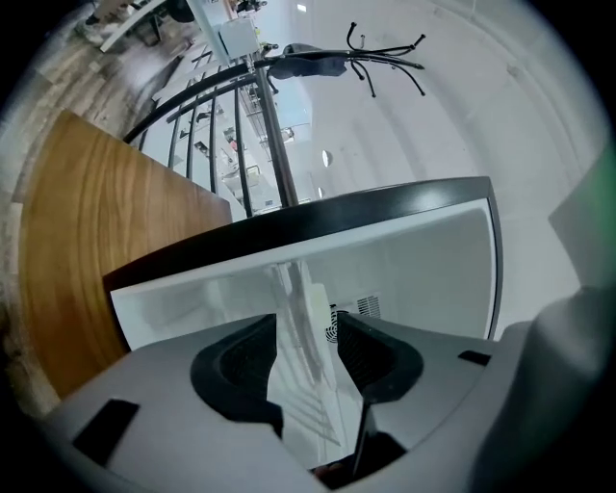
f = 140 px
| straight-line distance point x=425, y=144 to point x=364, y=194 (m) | 4.75 |
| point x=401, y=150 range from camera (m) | 3.51 |
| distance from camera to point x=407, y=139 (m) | 3.15 |
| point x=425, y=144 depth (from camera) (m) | 2.70 |
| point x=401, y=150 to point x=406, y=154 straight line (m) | 0.22 |
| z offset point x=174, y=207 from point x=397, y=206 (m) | 0.27 |
